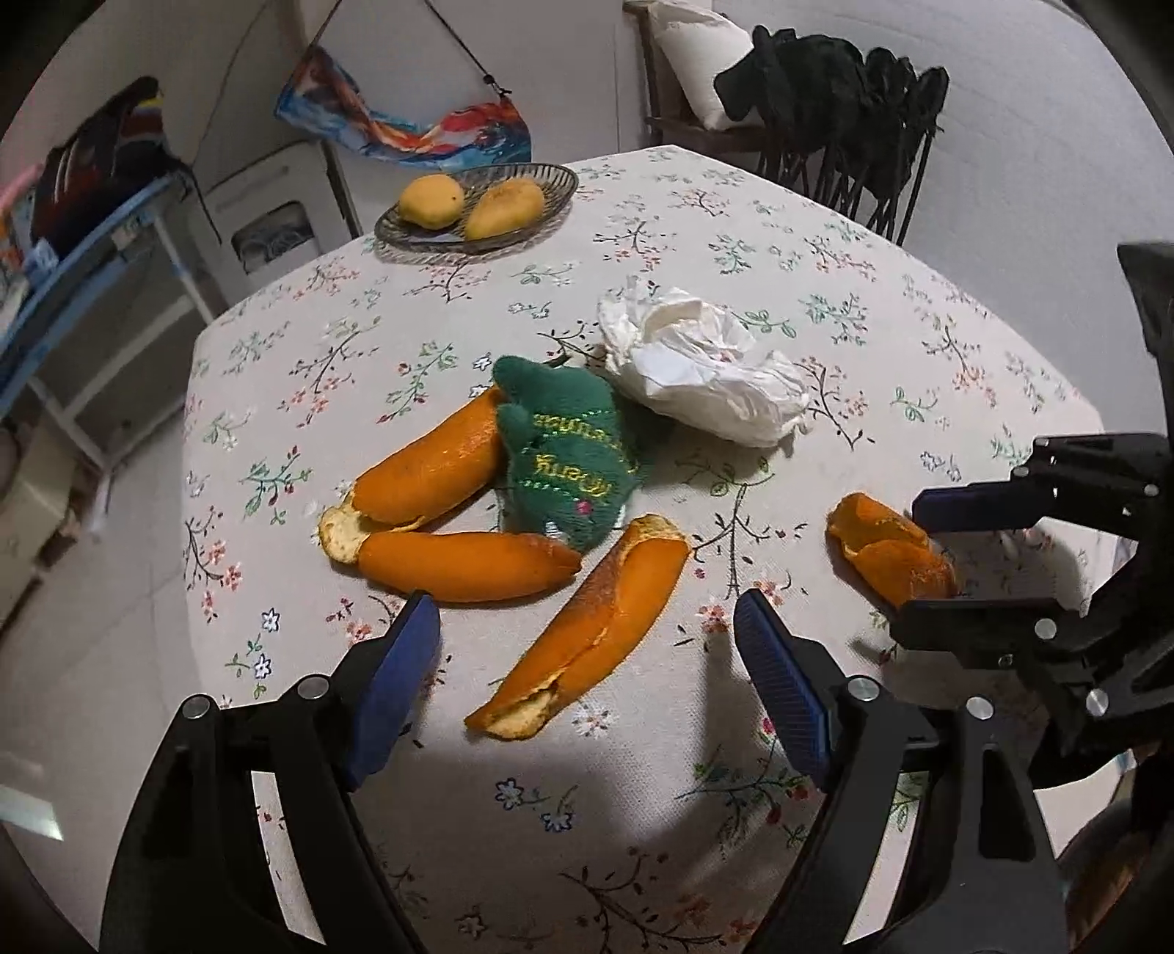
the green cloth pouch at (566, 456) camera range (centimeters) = 13.3
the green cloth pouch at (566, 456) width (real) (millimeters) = 43
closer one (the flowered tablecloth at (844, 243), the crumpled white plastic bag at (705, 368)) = crumpled white plastic bag
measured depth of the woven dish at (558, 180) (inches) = 11.8
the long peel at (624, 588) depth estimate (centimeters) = 11.8
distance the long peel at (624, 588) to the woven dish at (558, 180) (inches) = 12.5
